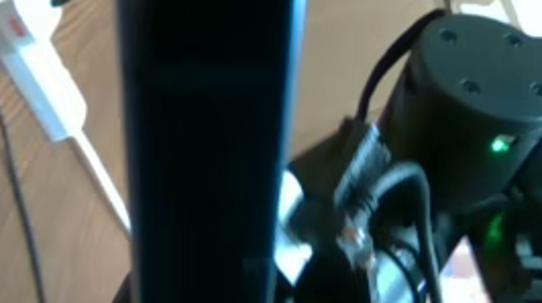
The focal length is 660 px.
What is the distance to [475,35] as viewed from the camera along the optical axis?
0.257m

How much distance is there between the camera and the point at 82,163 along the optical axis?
0.674 metres

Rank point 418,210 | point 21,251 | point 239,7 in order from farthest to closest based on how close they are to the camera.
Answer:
point 21,251 > point 418,210 > point 239,7

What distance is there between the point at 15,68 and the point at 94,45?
0.221m

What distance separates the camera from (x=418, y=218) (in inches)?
10.55

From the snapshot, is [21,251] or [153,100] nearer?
[153,100]

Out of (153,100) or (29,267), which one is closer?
(153,100)

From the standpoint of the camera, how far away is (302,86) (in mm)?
1040

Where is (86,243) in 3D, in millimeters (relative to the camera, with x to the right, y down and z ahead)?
(-178, 87, 636)

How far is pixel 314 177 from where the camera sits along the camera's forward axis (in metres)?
0.205

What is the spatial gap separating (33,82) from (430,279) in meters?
0.434

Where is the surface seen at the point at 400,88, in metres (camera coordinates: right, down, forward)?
(0.049, -0.025, 0.260)

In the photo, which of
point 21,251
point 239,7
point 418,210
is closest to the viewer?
point 239,7

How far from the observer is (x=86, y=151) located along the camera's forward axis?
0.673 m

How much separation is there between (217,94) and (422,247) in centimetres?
23.6

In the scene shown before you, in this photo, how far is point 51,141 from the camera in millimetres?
625

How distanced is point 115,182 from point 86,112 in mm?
107

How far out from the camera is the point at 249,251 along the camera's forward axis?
0.186ft

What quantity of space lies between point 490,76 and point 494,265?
102mm

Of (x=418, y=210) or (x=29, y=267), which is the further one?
(x=29, y=267)

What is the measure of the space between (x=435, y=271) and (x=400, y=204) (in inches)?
1.22

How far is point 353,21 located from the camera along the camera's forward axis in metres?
0.983

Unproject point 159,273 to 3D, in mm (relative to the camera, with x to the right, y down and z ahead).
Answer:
(-10, 10, 57)
